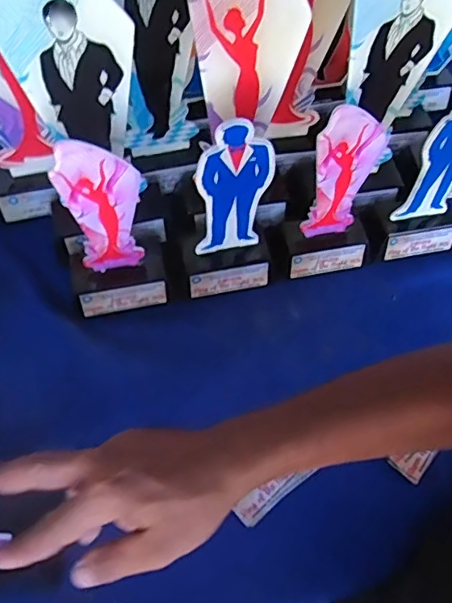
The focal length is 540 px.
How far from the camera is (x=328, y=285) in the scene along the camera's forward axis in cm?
56.5

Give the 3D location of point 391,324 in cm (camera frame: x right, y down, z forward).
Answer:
(17.5, 2.4, 56.3)

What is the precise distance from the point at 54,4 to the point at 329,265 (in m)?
0.345

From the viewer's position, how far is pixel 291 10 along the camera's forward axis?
41.0 cm

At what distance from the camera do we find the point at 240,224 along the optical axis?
1.693 ft

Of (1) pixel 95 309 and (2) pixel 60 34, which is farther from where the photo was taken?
(1) pixel 95 309

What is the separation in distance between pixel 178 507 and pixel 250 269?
269 mm

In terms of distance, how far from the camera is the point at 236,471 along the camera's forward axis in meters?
0.340

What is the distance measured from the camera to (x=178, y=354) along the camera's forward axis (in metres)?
0.521

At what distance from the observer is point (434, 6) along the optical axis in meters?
0.422

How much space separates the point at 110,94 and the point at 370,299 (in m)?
0.326

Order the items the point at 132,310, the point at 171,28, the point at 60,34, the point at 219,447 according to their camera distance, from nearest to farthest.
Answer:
the point at 219,447, the point at 60,34, the point at 171,28, the point at 132,310

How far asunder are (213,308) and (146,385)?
0.100 metres

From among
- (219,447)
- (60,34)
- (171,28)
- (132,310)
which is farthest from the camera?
(132,310)

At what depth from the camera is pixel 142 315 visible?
0.535 meters

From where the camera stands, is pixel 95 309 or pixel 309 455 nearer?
pixel 309 455

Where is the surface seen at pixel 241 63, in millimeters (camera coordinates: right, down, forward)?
(13, -199, 443)

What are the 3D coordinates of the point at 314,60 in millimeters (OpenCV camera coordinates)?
(90, -245, 536)

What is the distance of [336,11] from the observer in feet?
1.601

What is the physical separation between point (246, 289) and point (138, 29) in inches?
10.30

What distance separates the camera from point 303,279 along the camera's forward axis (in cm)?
56.4

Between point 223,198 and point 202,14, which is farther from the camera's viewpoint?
point 223,198

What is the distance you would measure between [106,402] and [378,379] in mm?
250
